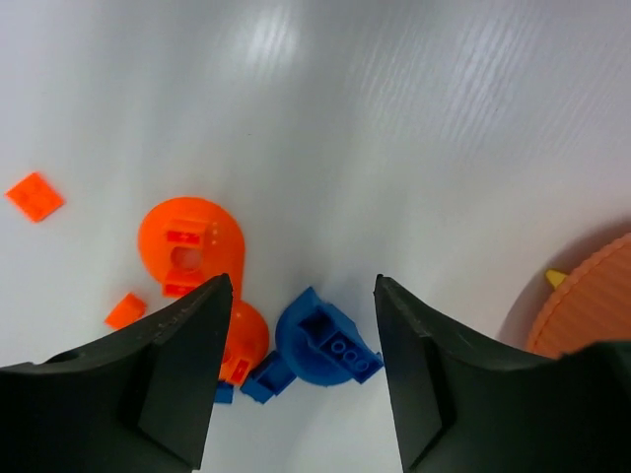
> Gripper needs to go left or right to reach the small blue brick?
Left, I think.
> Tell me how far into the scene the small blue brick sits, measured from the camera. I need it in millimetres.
Roughly 197 millimetres from the viewpoint.
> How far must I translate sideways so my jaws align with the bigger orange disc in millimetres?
My estimate is 45 millimetres left.
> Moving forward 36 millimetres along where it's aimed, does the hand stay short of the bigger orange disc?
No
